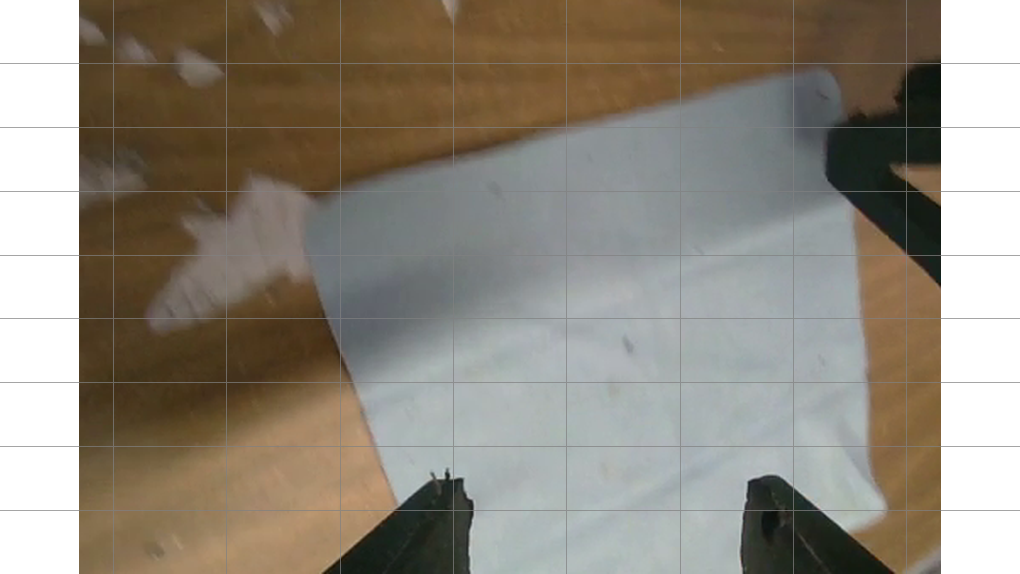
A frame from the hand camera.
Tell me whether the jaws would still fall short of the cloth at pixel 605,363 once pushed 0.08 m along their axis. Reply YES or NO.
NO
